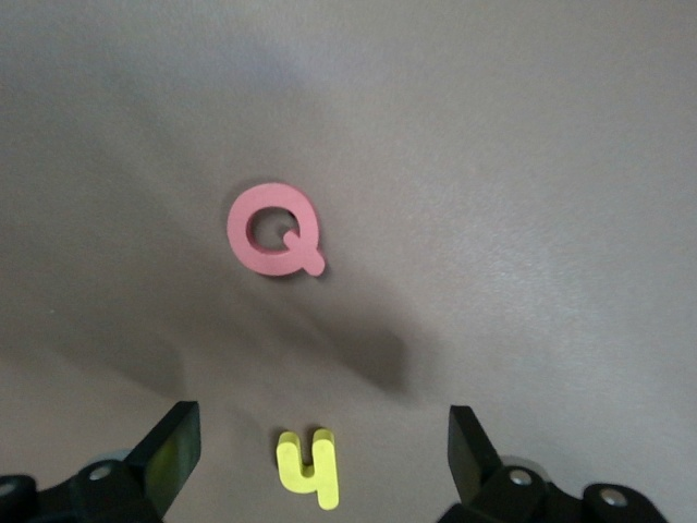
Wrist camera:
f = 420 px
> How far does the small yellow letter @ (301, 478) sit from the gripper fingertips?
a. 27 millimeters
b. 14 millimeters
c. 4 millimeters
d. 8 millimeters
a.
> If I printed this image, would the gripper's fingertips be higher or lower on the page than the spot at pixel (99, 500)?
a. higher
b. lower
a.
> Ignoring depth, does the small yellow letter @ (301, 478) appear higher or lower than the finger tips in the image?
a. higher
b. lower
b.
